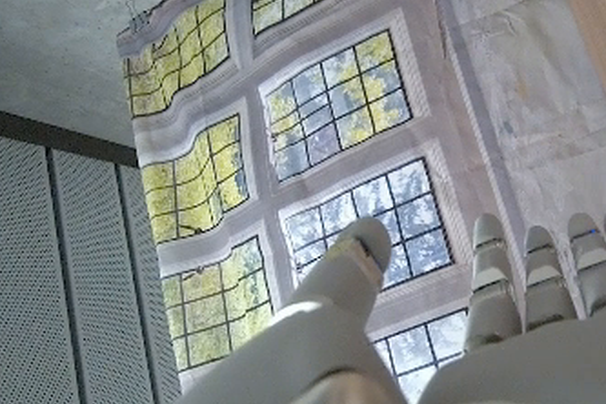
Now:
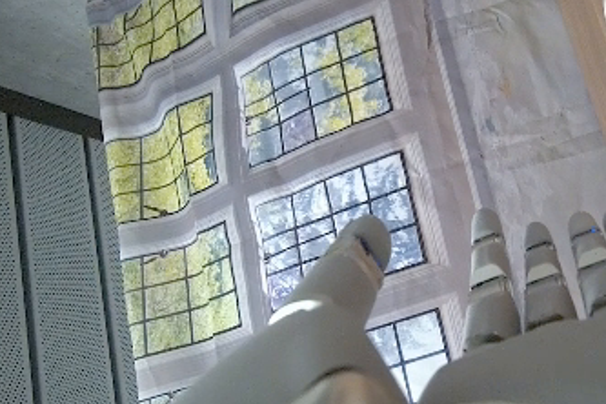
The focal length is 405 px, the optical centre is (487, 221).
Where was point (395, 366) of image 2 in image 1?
[427, 366]
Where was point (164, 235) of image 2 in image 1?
[200, 252]
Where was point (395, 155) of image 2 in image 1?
[418, 162]
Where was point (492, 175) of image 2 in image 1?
[513, 175]
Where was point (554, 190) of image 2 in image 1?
[574, 185]
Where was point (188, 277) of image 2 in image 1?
[224, 291]
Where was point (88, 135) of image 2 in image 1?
[120, 163]
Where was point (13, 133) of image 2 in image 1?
[52, 165]
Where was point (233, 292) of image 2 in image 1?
[268, 302]
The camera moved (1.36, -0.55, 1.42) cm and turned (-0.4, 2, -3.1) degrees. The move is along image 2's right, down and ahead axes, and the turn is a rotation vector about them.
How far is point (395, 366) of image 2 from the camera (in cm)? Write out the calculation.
In image 1: (427, 366)
Lens distortion: small, but non-square pixels can throw off triangulation
Depth ≈ 58.8 cm
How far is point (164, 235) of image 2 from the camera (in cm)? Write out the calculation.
In image 1: (200, 252)
Lens distortion: small
Without the rotation = (200, 252) rotated by (0.4, -2, 3.1) degrees = (177, 234)
Parallax in x = 177 - 164 = 13 px
Pixels from centre = 177 - 487 = -310 px
Depth = (focal length · move right - pixels from centre · move ahead) / parallax = (405 · 1.36 - (-310) · 1.42) / 13 = (550.8 - (-440.2)) / 13 = 991 / 13 = 76.2 cm
